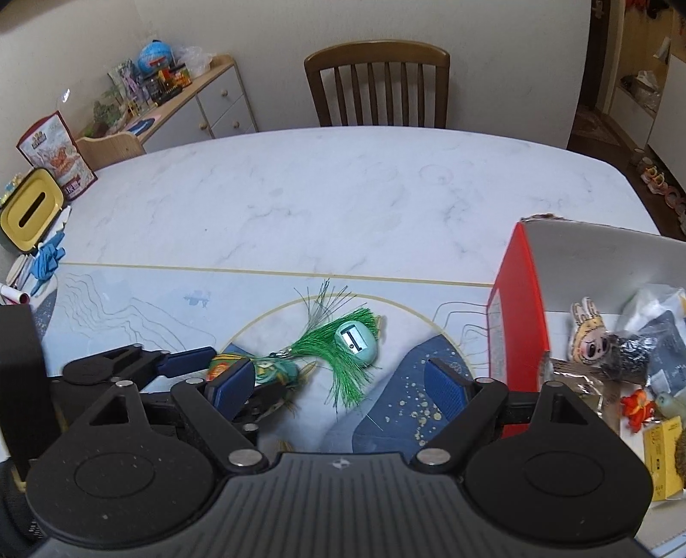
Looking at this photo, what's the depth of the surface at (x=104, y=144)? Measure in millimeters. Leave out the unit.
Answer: 588
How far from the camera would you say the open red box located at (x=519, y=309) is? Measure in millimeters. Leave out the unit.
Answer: 180
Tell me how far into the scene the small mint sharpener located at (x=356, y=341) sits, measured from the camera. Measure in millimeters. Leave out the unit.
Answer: 255
